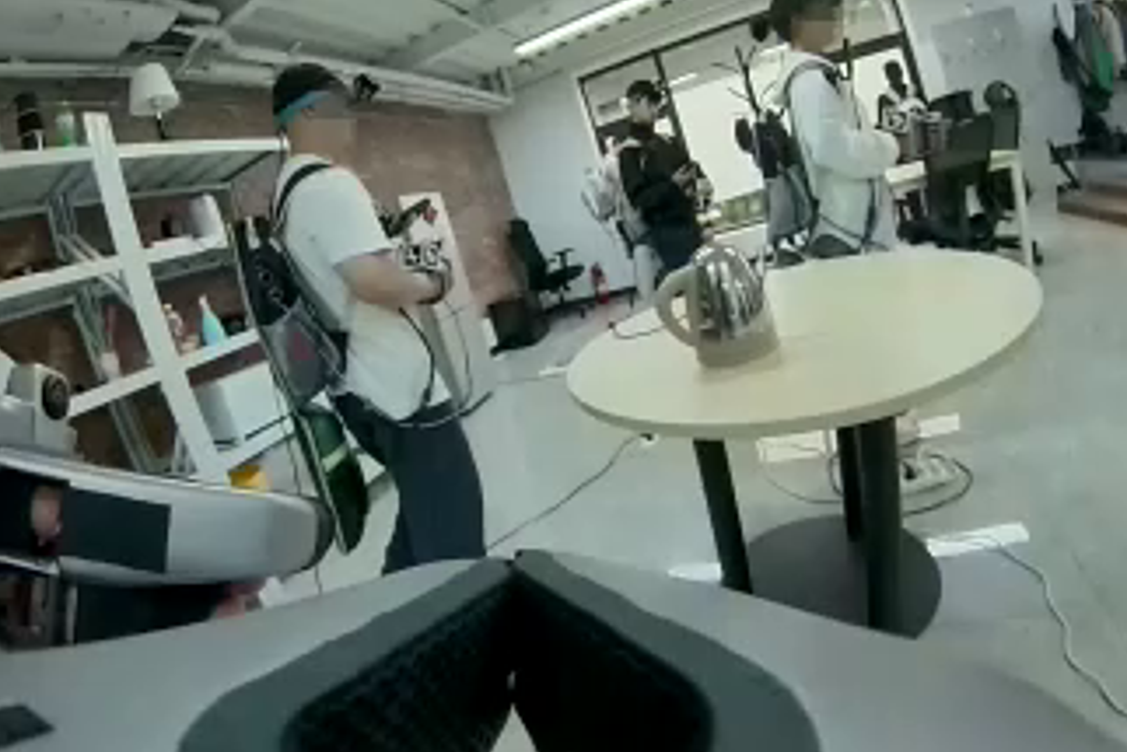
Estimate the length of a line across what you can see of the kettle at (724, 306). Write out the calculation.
Actual size ≈ 17.3 cm
Endpoints: (690, 341), (757, 274)
Size in pixels = sqrt((757 - 690)^2 + (341 - 274)^2) = 95 px
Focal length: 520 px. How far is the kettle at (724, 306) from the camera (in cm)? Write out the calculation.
Distance = focal length * actual size / size in pixels = 520 * 17.3 / 95 = 94.7 cm
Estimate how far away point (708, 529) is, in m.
1.601
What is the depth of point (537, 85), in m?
5.654
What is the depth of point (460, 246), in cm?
502.6
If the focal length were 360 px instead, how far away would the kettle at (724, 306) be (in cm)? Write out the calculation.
Distance = focal length * actual size / size in pixels = 360 * 17.3 / 95 = 65.6 cm
